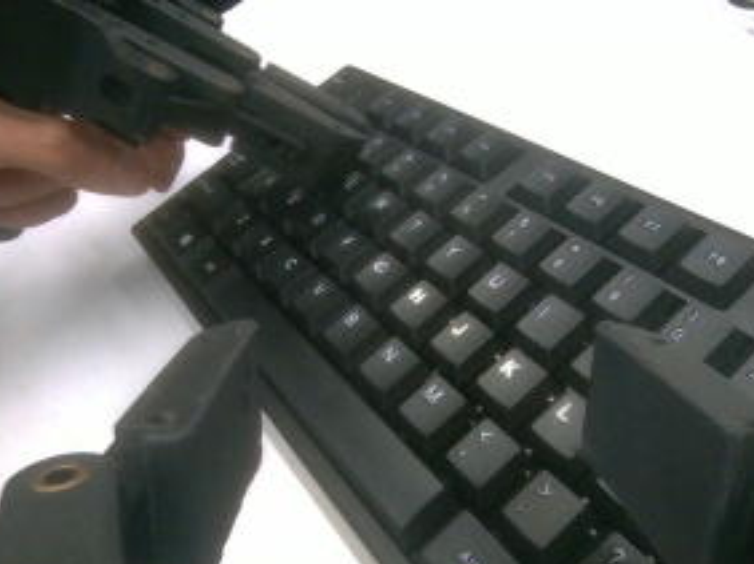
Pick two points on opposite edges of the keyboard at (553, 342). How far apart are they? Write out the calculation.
Actual span ≈ 12.7 cm
Opposite edges: (335, 506), (714, 222)
Apparent span = √((714 − 335)² + (506 − 222)²) = 474 px
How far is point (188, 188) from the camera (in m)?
0.250
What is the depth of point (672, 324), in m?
0.142
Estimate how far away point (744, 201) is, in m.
0.180
